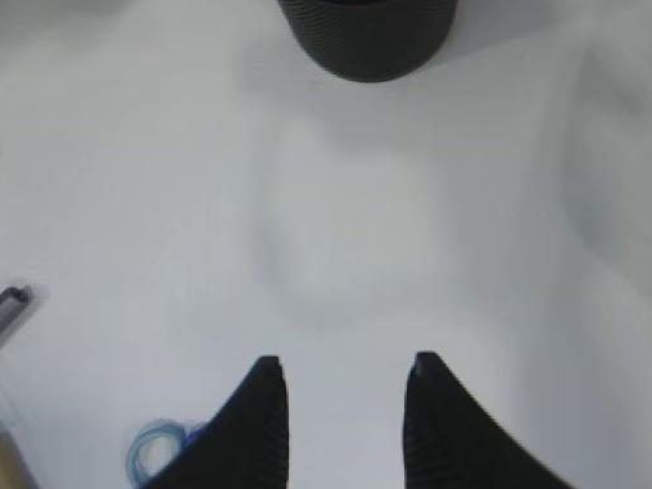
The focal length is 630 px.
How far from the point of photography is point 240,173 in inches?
11.69

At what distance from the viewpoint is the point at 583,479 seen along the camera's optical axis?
28.2 centimetres

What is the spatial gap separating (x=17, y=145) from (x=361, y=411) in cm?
20.6

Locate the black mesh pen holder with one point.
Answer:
(370, 14)

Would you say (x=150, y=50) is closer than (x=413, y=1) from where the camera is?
No

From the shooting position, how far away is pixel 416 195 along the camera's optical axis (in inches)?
11.35

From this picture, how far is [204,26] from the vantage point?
298 millimetres

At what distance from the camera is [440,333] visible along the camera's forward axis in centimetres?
28.8

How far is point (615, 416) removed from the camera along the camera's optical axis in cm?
28.0

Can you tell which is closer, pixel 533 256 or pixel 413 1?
pixel 413 1

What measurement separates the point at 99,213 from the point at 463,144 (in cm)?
17.4

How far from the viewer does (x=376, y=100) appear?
0.950 ft

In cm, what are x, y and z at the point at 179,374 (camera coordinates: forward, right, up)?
(30.1, -6.9, -6.1)

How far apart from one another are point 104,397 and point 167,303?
0.054m

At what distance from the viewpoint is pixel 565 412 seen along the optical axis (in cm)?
28.3

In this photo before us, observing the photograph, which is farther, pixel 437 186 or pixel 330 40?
pixel 437 186

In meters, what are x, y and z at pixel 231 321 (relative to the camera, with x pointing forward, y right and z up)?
(0.298, -0.044, -0.036)

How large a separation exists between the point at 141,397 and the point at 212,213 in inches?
3.66
